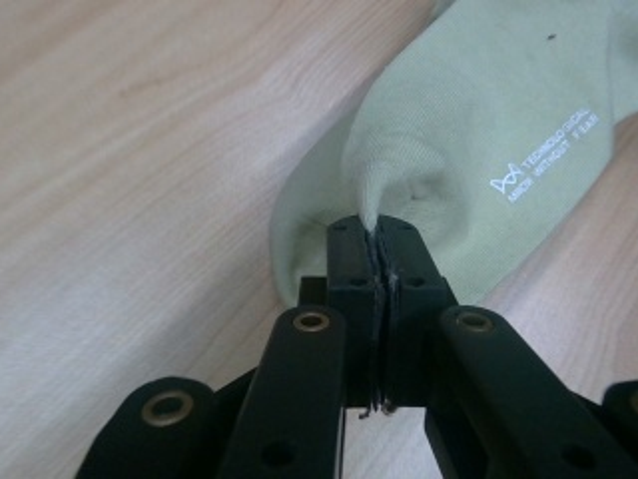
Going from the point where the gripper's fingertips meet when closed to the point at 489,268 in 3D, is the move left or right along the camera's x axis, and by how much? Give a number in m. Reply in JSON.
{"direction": "right", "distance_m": 0.043}

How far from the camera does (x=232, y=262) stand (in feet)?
0.529

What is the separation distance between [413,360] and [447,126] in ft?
0.273

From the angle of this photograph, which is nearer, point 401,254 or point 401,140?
point 401,254

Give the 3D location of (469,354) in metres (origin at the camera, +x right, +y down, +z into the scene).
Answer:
(0.022, 0.017, 0.063)

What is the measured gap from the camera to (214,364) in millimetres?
149

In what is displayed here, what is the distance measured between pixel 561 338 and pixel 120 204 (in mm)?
177

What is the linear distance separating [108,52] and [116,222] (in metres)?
0.080

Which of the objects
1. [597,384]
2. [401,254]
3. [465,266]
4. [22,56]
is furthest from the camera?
[22,56]

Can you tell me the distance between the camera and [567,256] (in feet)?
0.583

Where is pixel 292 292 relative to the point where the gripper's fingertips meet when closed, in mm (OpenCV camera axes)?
(-21, 12, 36)

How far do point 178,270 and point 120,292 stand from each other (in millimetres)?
21

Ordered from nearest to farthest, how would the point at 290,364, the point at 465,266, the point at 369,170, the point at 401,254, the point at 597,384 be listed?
the point at 290,364
the point at 401,254
the point at 369,170
the point at 465,266
the point at 597,384

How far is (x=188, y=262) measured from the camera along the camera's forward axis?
159mm

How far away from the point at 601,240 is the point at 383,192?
125 mm

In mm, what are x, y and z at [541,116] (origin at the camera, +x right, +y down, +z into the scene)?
(79, -44, 151)

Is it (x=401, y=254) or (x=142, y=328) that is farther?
(x=142, y=328)

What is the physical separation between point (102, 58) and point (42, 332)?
11.5cm

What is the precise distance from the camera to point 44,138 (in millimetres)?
170

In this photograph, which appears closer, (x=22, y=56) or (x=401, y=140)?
(x=401, y=140)

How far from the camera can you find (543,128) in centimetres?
14.9

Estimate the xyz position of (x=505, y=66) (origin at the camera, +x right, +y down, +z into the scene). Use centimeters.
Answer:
(6.7, -6.2, 15.4)

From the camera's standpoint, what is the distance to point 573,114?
0.506ft

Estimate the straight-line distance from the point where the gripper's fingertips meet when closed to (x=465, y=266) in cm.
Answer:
4.2

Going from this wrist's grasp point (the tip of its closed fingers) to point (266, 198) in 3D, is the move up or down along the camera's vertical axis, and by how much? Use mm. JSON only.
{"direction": "up", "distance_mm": 23}

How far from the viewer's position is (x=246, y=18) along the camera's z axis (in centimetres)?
20.0

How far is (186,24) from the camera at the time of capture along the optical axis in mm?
195
